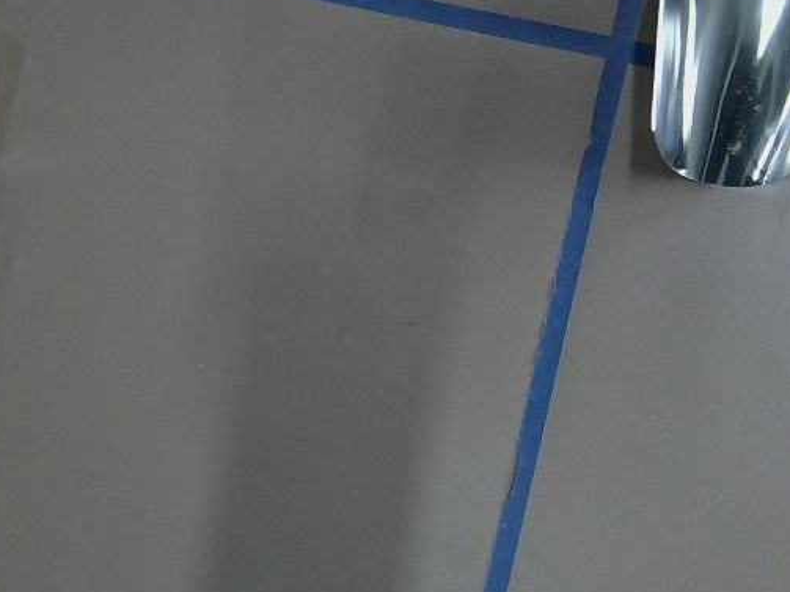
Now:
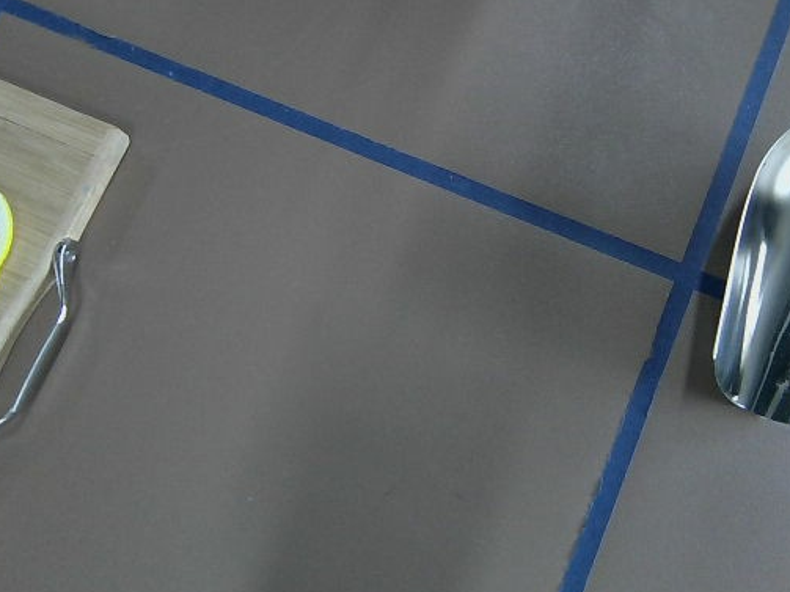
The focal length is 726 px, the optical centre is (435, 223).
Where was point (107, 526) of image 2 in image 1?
[66, 418]
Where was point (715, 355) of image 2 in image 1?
[654, 130]
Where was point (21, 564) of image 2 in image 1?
out of view
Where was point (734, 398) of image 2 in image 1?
[682, 171]
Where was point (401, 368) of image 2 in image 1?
[329, 206]
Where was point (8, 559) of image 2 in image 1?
out of view
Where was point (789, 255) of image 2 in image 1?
[723, 5]
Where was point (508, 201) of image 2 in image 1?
[411, 5]
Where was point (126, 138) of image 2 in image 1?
out of view
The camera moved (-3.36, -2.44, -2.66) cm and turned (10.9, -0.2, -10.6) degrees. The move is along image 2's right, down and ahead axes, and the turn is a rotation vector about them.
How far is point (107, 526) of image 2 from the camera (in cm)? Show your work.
Same point in image 1: (66, 418)
Lens distortion: small
With the camera's turn undone = (66, 418) rotated by (-10.9, 0.2, 10.6) degrees = (1, 496)
Disparity in x = 1 - 107 = -106 px
Pixels from centre = 1 - 435 = -434 px
Depth = (focal length · move right - pixels from centre · move ahead) / disparity = (726 · (-3.36) - (-434) · (-2.66)) / (-106) = (-2439.36 - 1154.44) / (-106) = -3593.8 / (-106) = 33.9 cm
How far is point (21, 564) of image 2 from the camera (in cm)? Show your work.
Same point in image 1: out of view, so can't triangulate
Depth ≈ 33.9 cm
